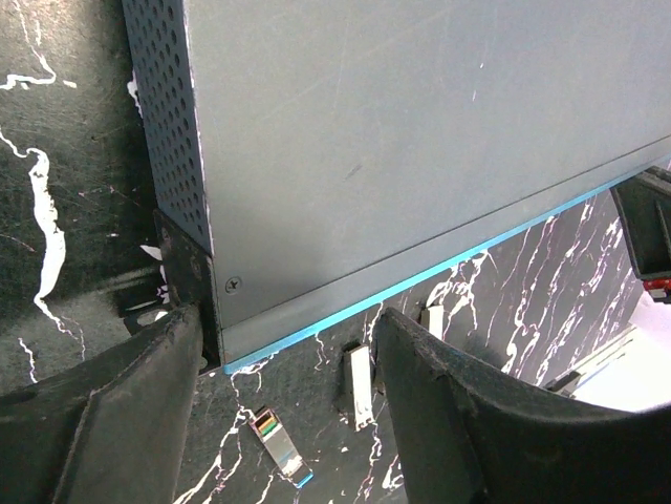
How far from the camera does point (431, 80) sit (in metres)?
0.16

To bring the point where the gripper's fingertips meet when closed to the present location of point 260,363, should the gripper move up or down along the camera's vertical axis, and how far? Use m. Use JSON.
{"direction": "down", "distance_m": 0.036}

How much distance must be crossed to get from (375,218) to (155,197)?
0.08 meters

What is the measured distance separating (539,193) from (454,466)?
19.8 cm

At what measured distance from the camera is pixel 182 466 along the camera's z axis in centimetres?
21.6

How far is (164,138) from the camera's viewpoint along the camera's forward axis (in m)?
0.13

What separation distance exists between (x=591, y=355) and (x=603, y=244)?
25.6 cm

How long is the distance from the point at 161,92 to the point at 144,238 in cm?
5.6

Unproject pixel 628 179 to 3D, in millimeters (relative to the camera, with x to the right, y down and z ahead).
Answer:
(207, -52, 338)

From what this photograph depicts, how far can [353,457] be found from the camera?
330 mm

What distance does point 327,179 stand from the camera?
0.15 m

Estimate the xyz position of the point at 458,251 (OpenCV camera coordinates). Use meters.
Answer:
(0.057, 0.000, 0.218)

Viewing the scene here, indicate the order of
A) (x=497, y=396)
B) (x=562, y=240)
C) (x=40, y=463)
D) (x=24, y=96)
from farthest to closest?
(x=562, y=240) > (x=24, y=96) > (x=497, y=396) > (x=40, y=463)

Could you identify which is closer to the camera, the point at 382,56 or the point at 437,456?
the point at 437,456

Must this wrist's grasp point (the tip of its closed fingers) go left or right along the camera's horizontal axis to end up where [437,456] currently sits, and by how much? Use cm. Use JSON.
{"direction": "right", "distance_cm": 3.5}

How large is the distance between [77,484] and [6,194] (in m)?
0.10

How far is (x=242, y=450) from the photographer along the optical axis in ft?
0.80

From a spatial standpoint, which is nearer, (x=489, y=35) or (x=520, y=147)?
(x=489, y=35)

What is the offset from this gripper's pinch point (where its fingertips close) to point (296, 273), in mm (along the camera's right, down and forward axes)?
(2, -12, 7)

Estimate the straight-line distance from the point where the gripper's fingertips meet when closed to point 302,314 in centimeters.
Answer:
1.8

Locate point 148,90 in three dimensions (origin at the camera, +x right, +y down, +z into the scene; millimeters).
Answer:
(-54, -47, 127)

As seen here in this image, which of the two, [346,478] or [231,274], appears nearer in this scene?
[231,274]

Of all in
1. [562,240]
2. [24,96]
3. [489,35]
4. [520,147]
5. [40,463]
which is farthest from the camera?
[562,240]

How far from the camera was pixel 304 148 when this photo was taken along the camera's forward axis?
0.14 m

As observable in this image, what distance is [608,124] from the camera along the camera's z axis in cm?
26.4

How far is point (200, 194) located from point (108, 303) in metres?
0.06

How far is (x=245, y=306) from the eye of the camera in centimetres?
14.6
